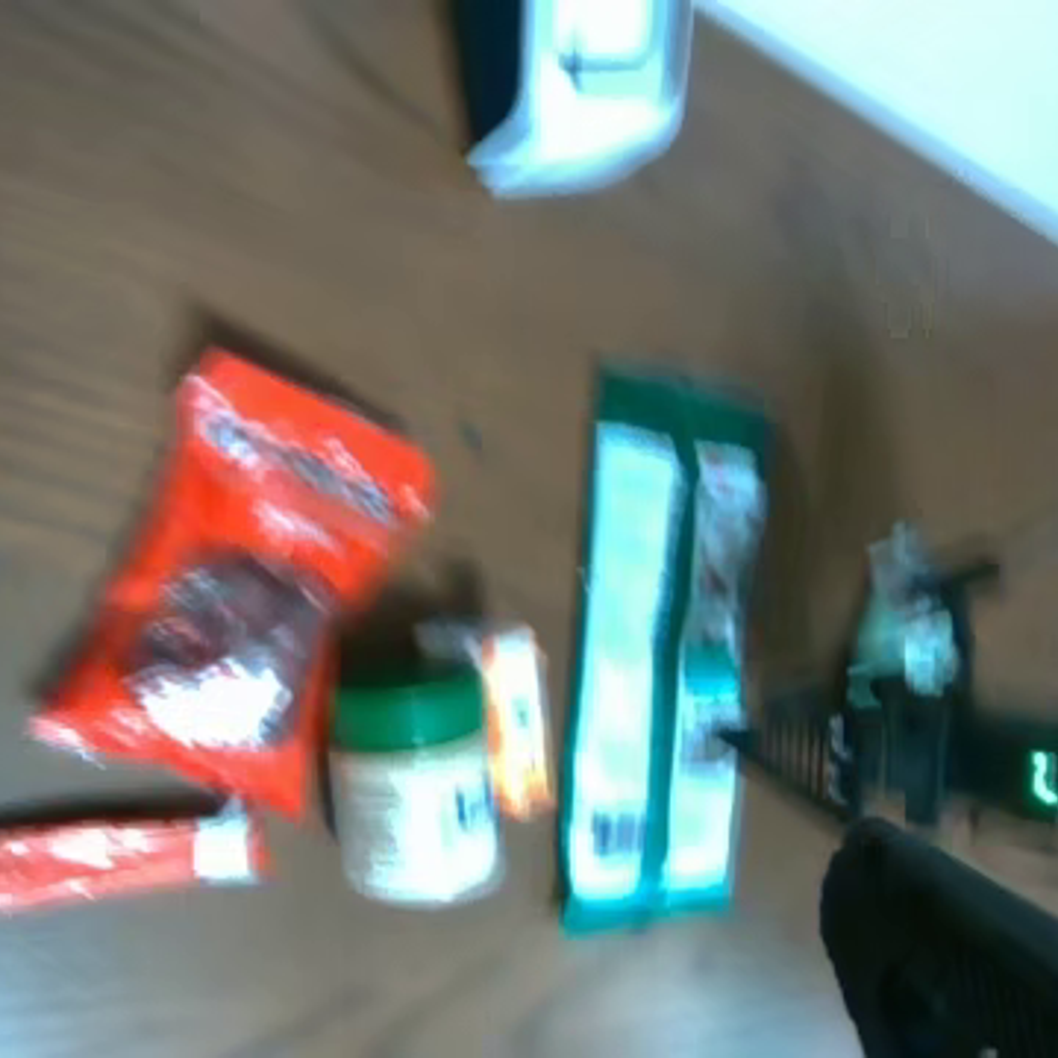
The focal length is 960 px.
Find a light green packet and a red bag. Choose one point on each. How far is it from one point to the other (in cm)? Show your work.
Light green packet: at (677, 436), depth ≈ 53.6 cm
Red bag: at (286, 512), depth ≈ 36.9 cm
Offset across the image ≈ 20.5 cm
Depth offset = 53.6 − 36.9 = 16.7 cm
Distance = √(offset across the image² + depth offset²) = √(20.5² + 16.7²) = 26.4 cm
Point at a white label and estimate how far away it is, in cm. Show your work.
Location: (418, 821)
Edge pixels: (340, 833), (495, 815)
Size in the image = √((495 − 340)² + (833 − 815)²) = 156 px
Physical size ≈ 6.3 cm
Distance = focal length × physical size / size in the image = 960 × 6.3 / 156 = 38.8 cm
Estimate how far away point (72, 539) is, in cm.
35.4
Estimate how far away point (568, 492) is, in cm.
49.7
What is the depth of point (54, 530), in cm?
35.0
